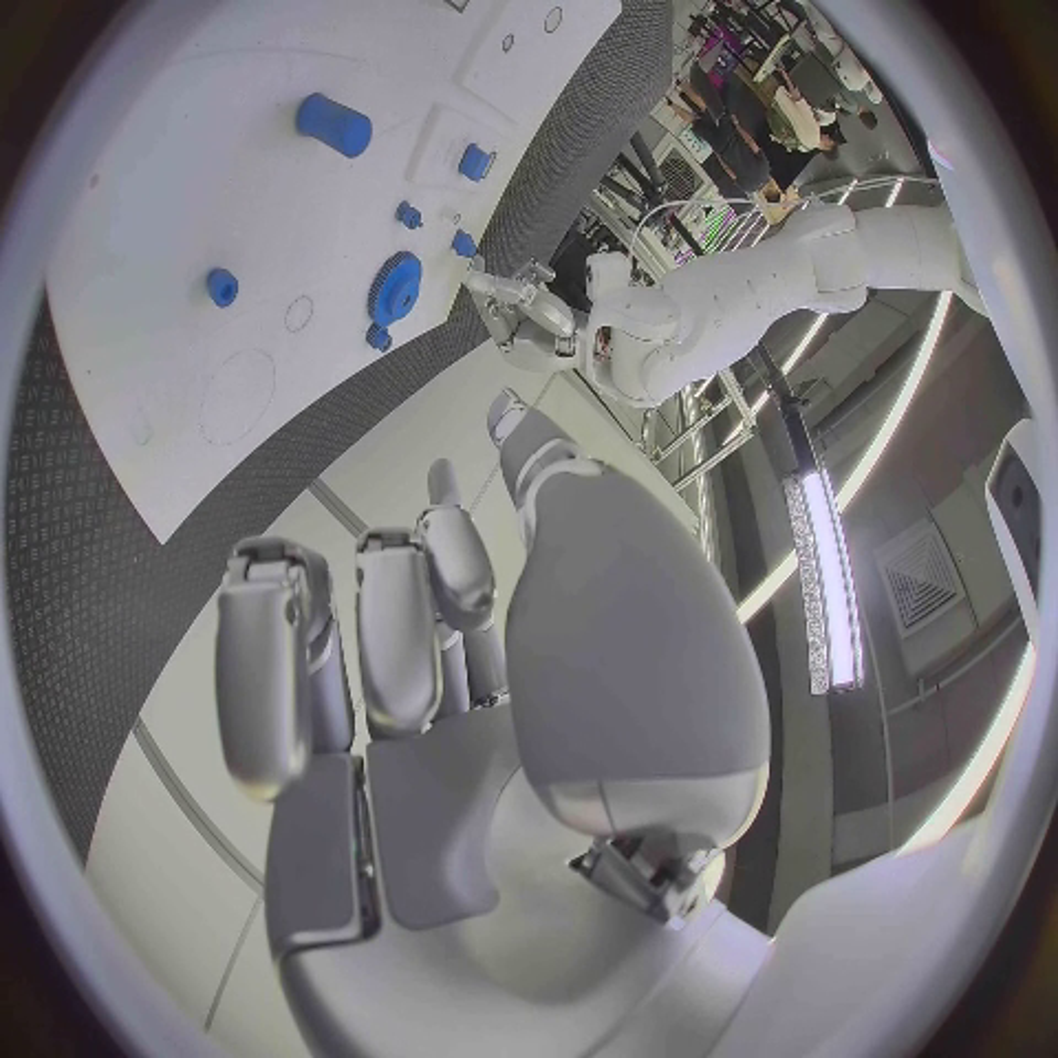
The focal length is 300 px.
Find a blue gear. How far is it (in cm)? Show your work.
Pixel: (395, 292)
Edges: (379, 323), (413, 254)
Span in pixels = √((413 - 379)² + (323 - 254)²) = 77 px
True span ≈ 5.9 cm
Distance from the camera = focal length · true span / span in pixels = 300 · 5.9 / 77 = 23.0 cm
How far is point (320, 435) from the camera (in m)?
0.286
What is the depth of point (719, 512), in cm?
254.1
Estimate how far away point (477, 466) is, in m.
1.209
